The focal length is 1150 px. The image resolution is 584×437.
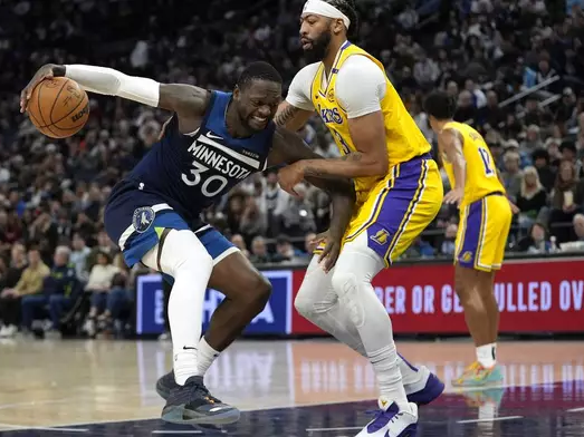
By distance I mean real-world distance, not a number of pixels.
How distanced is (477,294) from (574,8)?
9.63 m

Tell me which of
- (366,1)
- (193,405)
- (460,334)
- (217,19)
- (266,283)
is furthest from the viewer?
(217,19)

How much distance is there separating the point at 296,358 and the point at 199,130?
5.79 meters

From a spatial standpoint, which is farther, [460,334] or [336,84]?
[460,334]

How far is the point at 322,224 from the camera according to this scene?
15.4 m

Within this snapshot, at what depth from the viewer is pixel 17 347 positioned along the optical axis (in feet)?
47.7

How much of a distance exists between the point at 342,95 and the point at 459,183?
284 centimetres

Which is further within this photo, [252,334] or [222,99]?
[252,334]

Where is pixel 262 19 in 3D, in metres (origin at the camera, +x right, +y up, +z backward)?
(-0.61, 4.17, -24.05)

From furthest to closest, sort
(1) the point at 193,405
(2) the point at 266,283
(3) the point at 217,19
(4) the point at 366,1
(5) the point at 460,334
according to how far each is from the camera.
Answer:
(3) the point at 217,19, (4) the point at 366,1, (5) the point at 460,334, (2) the point at 266,283, (1) the point at 193,405

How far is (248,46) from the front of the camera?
75.5 ft

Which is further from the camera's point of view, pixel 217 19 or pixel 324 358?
pixel 217 19

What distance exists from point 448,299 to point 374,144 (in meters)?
8.27

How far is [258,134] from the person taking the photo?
5.84 meters

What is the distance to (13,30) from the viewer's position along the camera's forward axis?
28311 millimetres

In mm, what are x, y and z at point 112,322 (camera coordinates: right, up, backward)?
(-2585, -1501, -16527)

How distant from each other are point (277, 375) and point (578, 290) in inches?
185

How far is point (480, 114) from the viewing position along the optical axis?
16395 mm

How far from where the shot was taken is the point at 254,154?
19.2 feet

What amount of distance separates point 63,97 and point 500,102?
39.6ft

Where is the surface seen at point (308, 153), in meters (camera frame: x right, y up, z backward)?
(0.09, 0.34, -5.93)

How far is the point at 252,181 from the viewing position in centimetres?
1742

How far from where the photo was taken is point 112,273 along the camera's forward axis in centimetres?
1678
